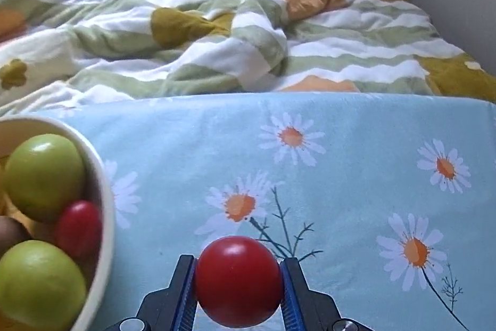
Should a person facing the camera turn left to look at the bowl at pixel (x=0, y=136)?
no
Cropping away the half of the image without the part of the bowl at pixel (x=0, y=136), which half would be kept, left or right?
left
